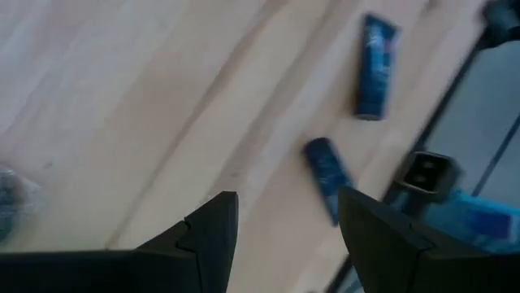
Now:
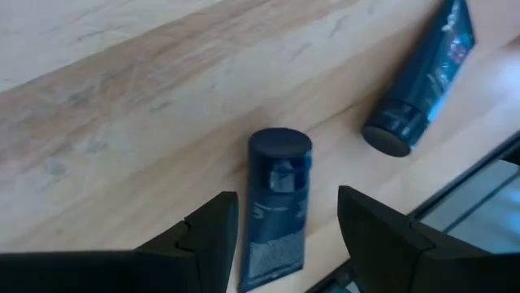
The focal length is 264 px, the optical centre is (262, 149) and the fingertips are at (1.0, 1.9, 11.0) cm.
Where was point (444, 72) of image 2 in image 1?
[381, 65]
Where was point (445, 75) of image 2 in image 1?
[383, 66]
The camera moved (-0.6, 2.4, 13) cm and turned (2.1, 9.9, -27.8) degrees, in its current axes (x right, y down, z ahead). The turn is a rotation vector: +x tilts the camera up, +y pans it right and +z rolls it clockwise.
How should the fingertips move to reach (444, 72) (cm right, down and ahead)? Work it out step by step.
Same point in image 1: (381, 65)
Lens distortion: small
With the camera's turn undone = (381, 65) rotated by (-2.1, -9.9, 27.8) degrees = (351, 130)
Parallax in x = 351 - 444 = -93 px
Pixels from centre = 351 - 262 = 89 px
Depth = (focal length × move right - pixels from centre × move ahead) / parallax = (264 × (-0.6) - 89 × 13) / (-93) = (-158.4 - 1157) / (-93) = -1315.4 / (-93) = 14.1 cm
Right of the camera ≈ 9.9 cm
Down from the camera ≈ -4.2 cm
Offset = (right, down, depth) - fingertips = (9.9, -4.2, 14.1) - (1.0, 1.9, 11.0) = (8.9, -6.1, 3.1) cm
Between the fingers? no
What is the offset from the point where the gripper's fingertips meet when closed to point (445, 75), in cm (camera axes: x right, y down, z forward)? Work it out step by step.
Same point in image 1: (383, 66)
Lens distortion: small
With the camera's turn undone = (383, 66) rotated by (-2.1, -9.9, 27.8) degrees = (352, 132)
Parallax in x = 352 - 445 = -93 px
Pixels from centre = 352 - 262 = 90 px
Depth = (focal length × move right - pixels from centre × move ahead) / parallax = (264 × (-0.6) - 90 × 13) / (-93) = (-158.4 - 1170) / (-93) = -1328.4 / (-93) = 14.3 cm
Right of the camera ≈ 10.1 cm
Down from the camera ≈ -4.1 cm
Offset = (right, down, depth) - fingertips = (10.1, -4.1, 14.3) - (1.0, 1.9, 11.0) = (9.1, -6.0, 3.3) cm
Between the fingers? no
